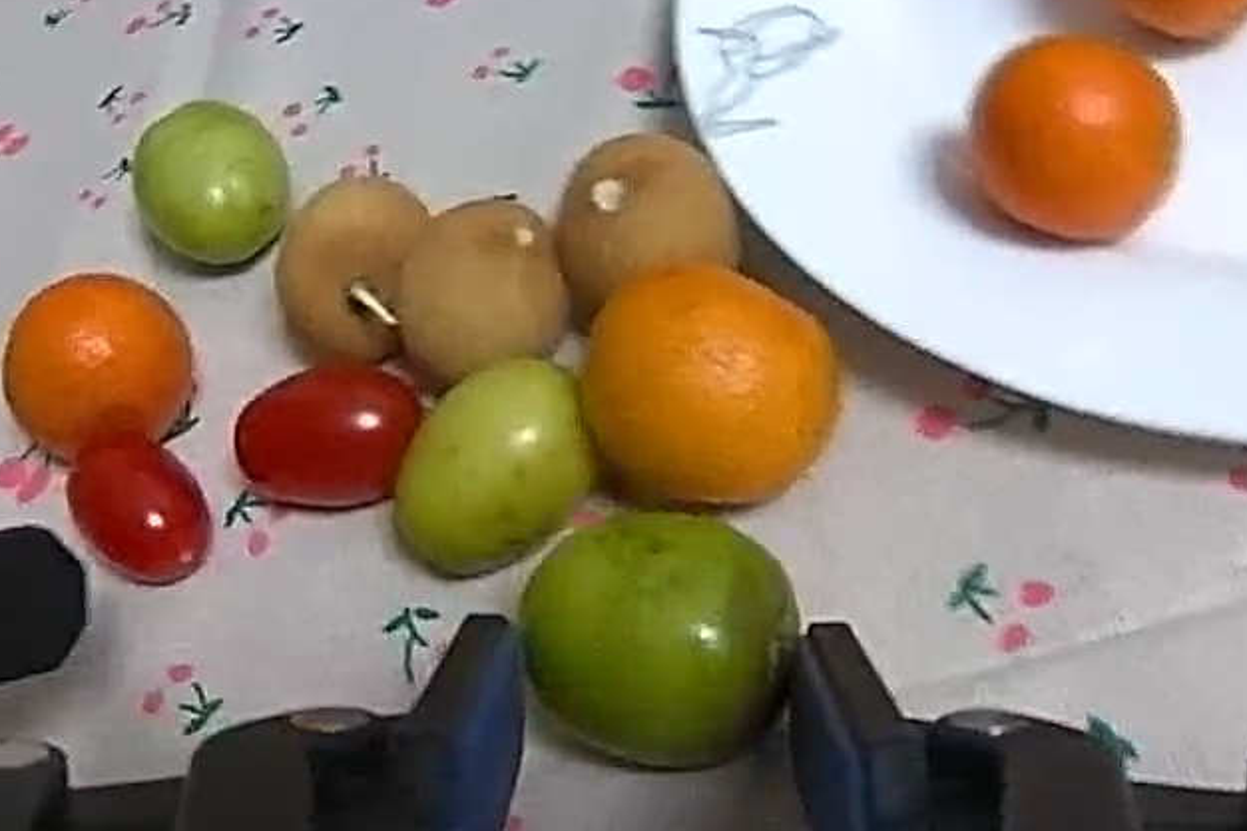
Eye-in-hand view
Question: In the wrist camera image, does the green fruit at 664,624 need to be moved right or left to be at the small orange at 1072,122? Answer in JSON.
Answer: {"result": "right"}

Question: From what you can see on screen, is the small orange at 1072,122 up or down from the green fruit at 664,624? Answer in JSON.
Answer: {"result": "up"}

Question: Does the small orange at 1072,122 have a width larger than 0.01 meters? Answer in JSON.
Answer: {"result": true}

